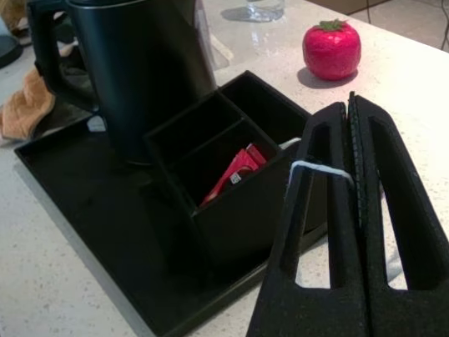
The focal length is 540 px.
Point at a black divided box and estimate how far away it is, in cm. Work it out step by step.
Location: (181, 248)
Edge pixels: (90, 251), (291, 100)
Apparent size = sqrt((291 - 90)**2 + (251 - 100)**2) = 251 px
True size ~ 22.7 cm
Depth = focal length * true size / apparent size = 540 * 22.7 / 251 = 48.8 cm
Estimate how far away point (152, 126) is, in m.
0.566
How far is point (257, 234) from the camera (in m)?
0.427
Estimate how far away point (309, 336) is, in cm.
7.2
